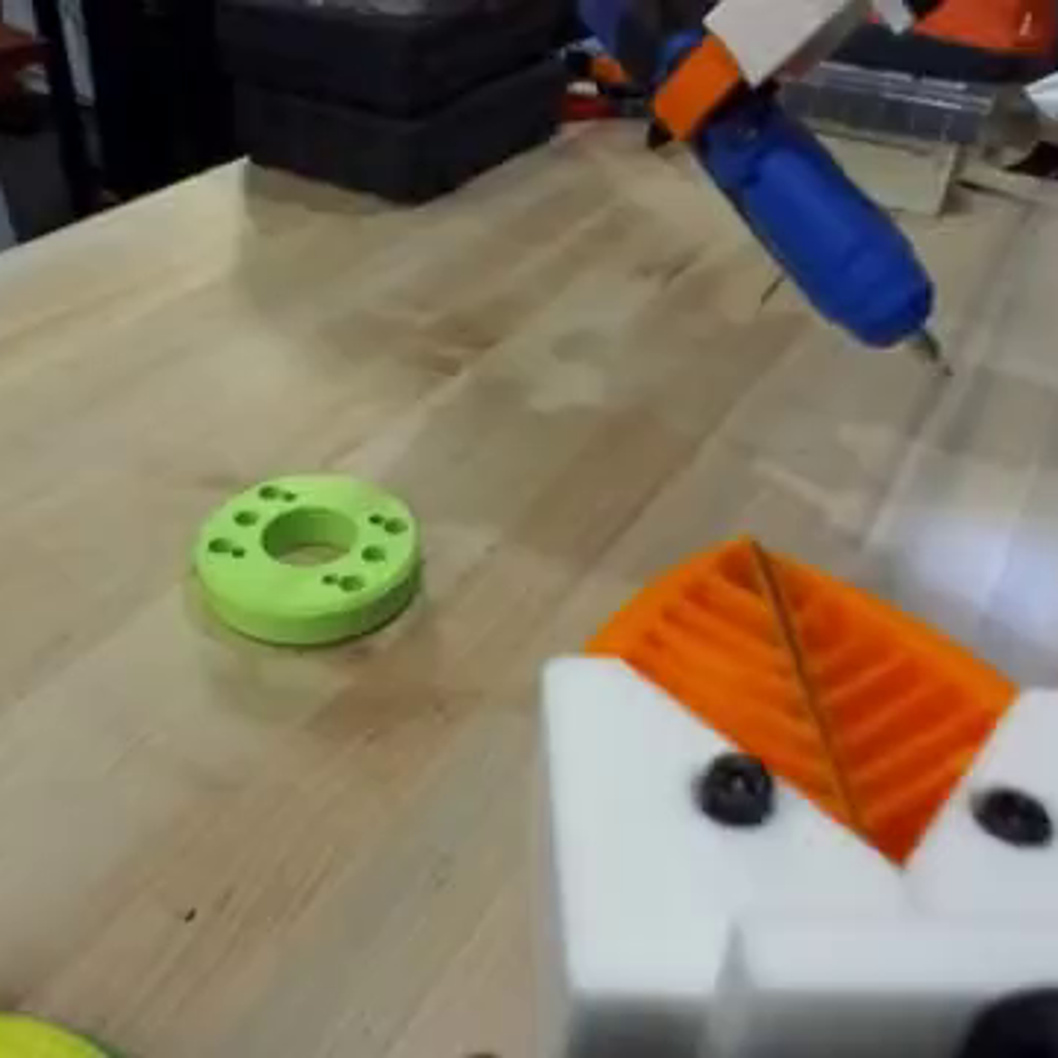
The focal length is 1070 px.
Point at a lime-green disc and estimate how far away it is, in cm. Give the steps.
Location: (310, 556)
Edge pixels: (192, 561), (418, 561)
Size in pixels = 418 - 192 = 226 px
Real size ≈ 8.8 cm
Depth = focal length * real size / size in pixels = 1070 * 8.8 / 226 = 41.7 cm
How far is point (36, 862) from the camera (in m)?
0.330
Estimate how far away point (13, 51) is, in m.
1.477
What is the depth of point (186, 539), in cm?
45.9
